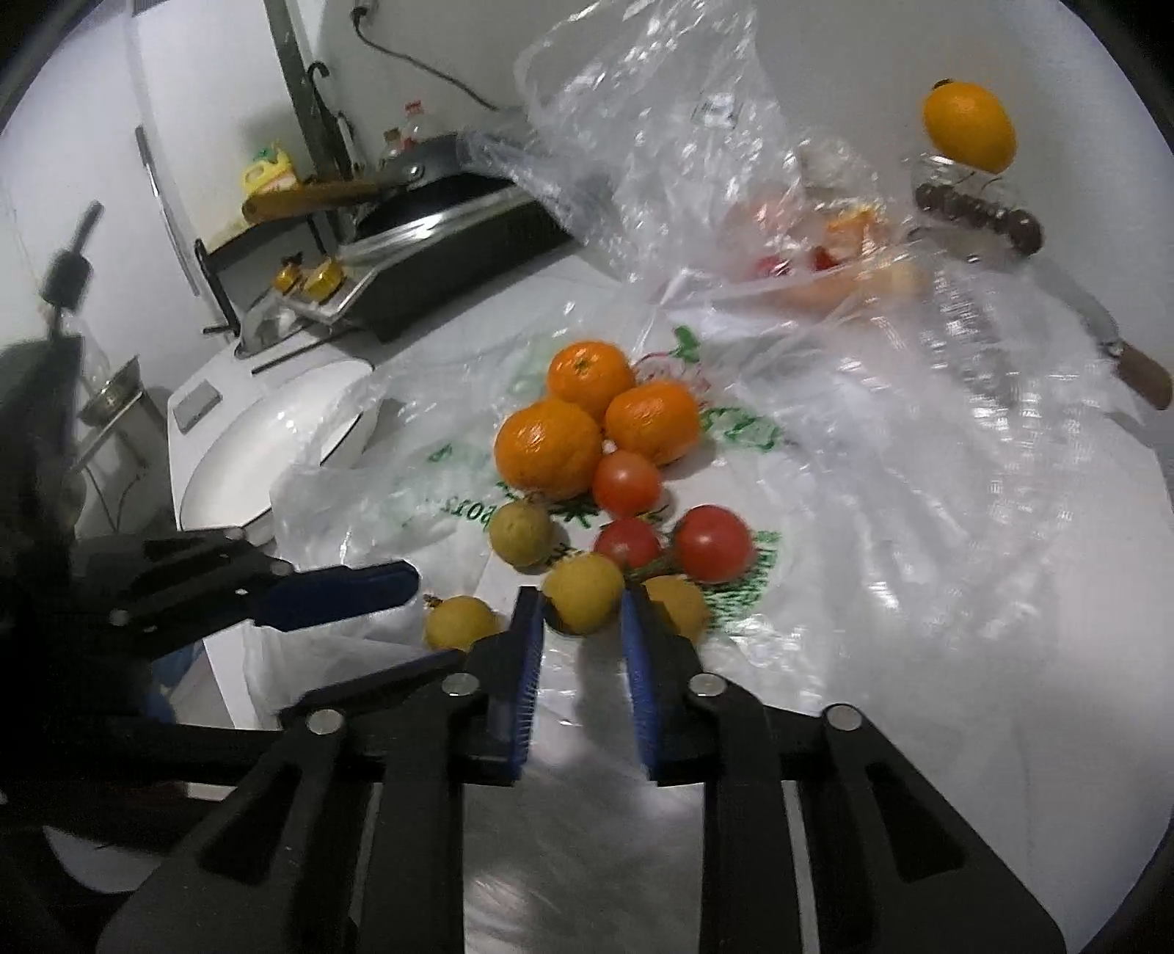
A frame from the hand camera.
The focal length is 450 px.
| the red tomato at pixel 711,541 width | 27 mm |
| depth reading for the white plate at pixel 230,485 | 266 mm |
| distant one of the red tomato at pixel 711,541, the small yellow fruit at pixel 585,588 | the red tomato |
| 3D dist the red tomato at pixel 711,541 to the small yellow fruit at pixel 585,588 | 50 mm |
